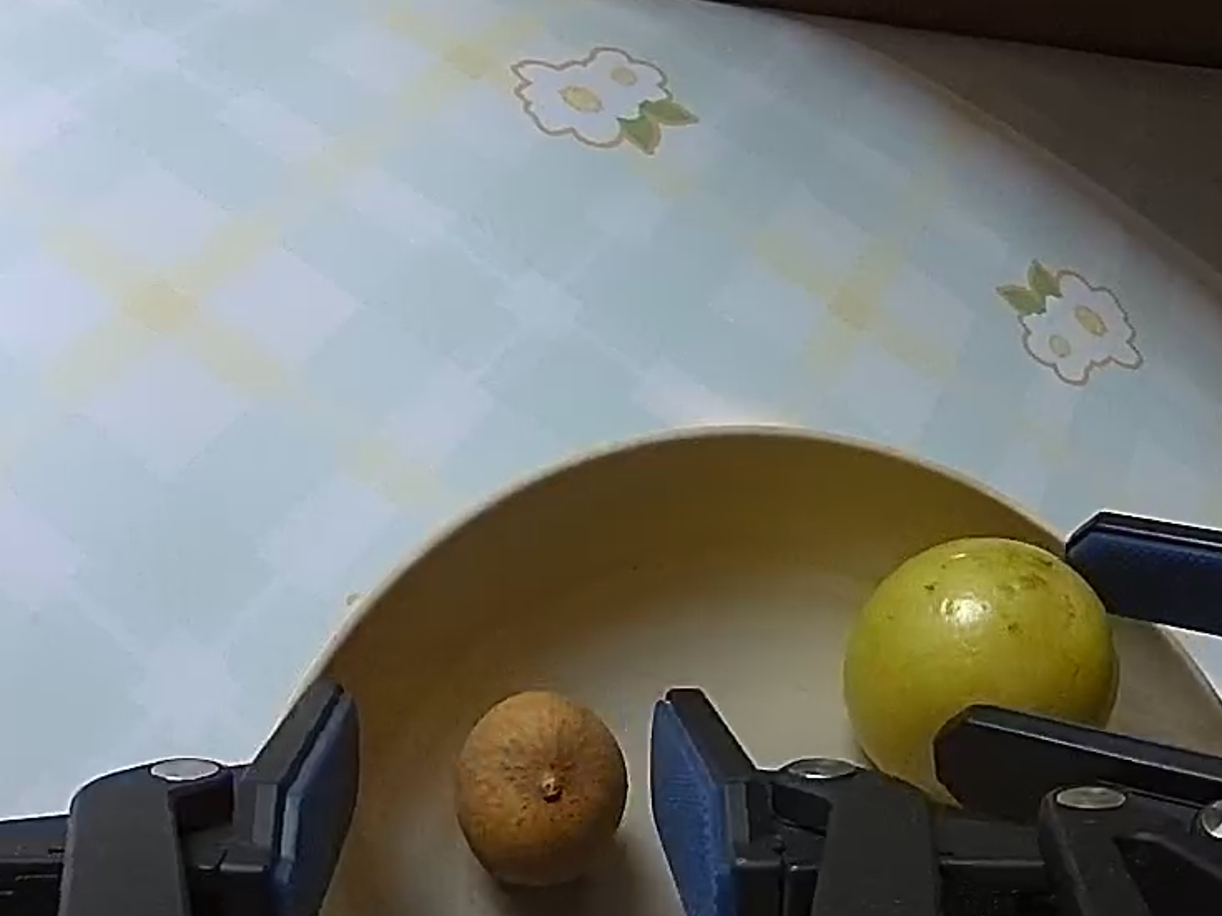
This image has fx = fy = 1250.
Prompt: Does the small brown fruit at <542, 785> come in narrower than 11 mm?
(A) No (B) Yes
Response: A

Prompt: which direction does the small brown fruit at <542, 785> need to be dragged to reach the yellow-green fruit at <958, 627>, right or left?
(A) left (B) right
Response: B

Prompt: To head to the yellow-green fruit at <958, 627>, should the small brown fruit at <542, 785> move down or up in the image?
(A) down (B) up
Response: B

